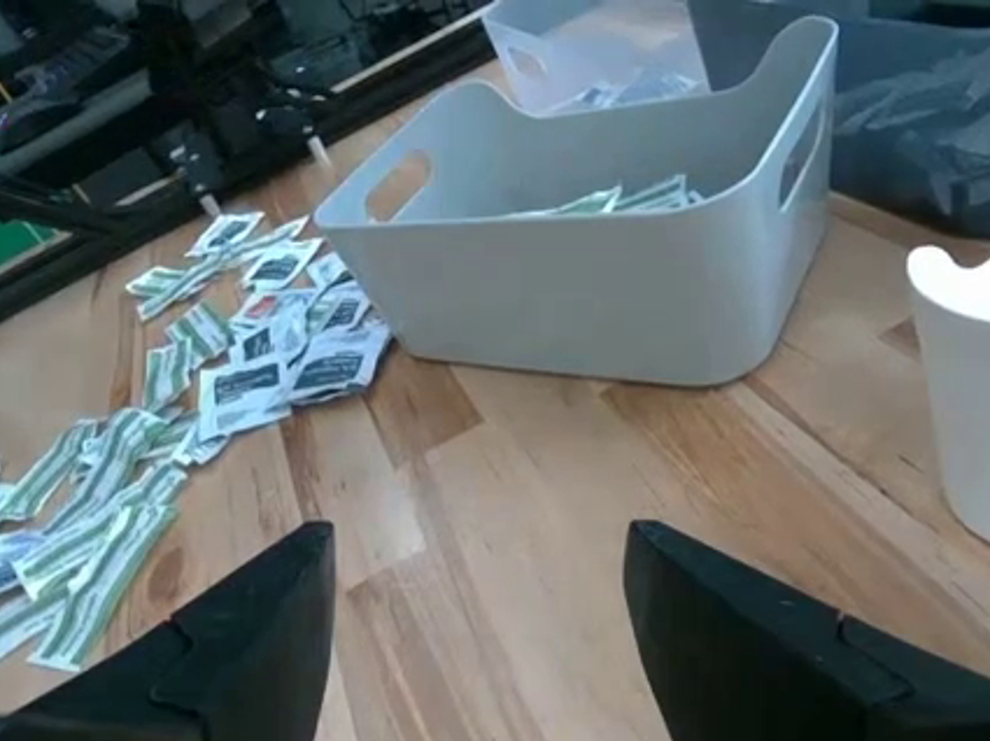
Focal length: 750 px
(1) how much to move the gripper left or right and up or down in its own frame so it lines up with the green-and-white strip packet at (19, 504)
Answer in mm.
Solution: left 234mm and down 136mm
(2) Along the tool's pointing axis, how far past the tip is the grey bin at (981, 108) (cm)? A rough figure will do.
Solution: 20cm
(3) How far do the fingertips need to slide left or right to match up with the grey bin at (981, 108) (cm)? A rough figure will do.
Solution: right 19cm
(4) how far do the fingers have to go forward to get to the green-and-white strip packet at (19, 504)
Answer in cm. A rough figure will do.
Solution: 28cm
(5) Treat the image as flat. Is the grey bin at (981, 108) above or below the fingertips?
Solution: above
